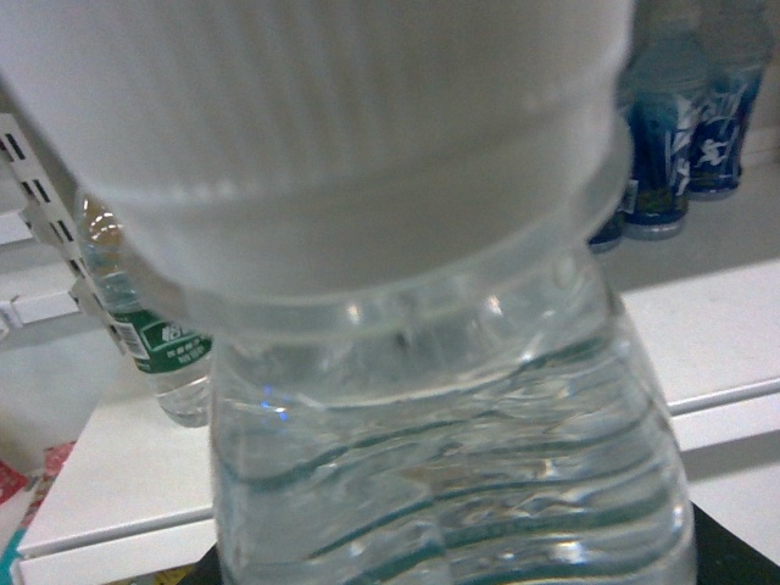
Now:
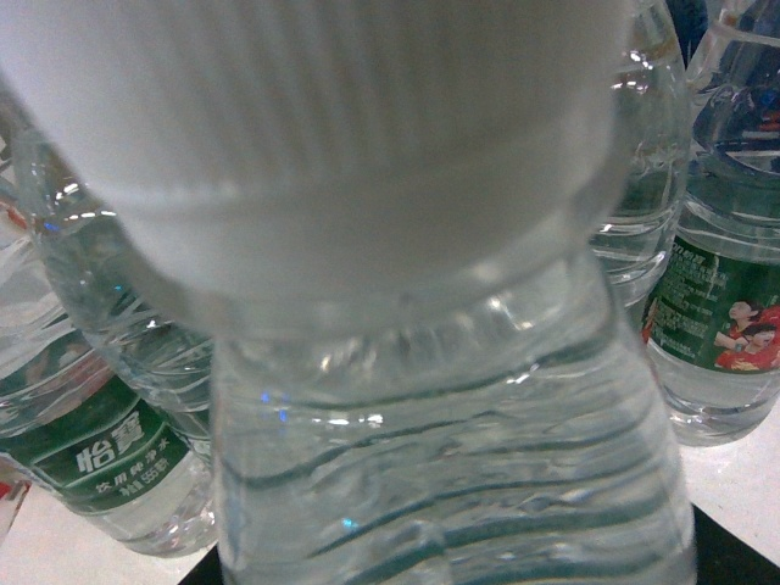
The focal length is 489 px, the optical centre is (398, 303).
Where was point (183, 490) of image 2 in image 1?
[209, 370]
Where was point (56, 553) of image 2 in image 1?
[117, 434]
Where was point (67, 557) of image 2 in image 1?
[125, 435]
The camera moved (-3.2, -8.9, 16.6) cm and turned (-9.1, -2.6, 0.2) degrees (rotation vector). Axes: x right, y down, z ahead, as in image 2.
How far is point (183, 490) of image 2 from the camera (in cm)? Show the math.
Same point in image 1: (209, 370)
Lens distortion: small
With the camera's turn undone = (209, 370) rotated by (9.1, 2.6, -0.2) degrees = (236, 292)
Disparity in y = 292 - 490 = -198 px
Pixels from centre = 292 - 303 = -11 px
Depth = (focal length * move down - pixels from centre * move ahead) / disparity = (489 * (-8.9) - (-11) * 16.6) / (-198) = (-4352.1 - (-182.6)) / (-198) = -4169.5 / (-198) = 21.1 cm
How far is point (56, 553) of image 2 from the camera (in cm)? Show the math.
Same point in image 1: (117, 434)
Lens distortion: small
With the camera's turn undone = (117, 434) rotated by (9.1, 2.6, -0.2) degrees = (154, 352)
Disparity in y = 352 - 553 = -201 px
Pixels from centre = 352 - 303 = 49 px
Depth = (focal length * move down - pixels from centre * move ahead) / disparity = (489 * (-8.9) - 49 * 16.6) / (-201) = (-4352.1 - 813.4) / (-201) = -5165.5 / (-201) = 25.7 cm
